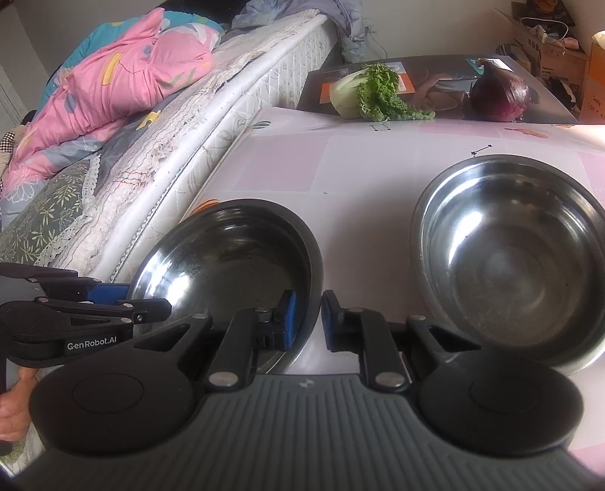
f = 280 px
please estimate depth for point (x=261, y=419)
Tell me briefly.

Somewhere near 4.4 centimeters.

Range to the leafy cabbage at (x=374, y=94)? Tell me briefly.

Depth: 36.7 centimeters.

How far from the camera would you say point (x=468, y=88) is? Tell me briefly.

About 41.6 centimeters.

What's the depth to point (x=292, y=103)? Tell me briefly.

Depth: 81.2 centimeters.

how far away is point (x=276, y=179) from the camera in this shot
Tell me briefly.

30.7 centimeters from the camera.

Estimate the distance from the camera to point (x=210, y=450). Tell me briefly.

Depth: 3.4 centimeters.

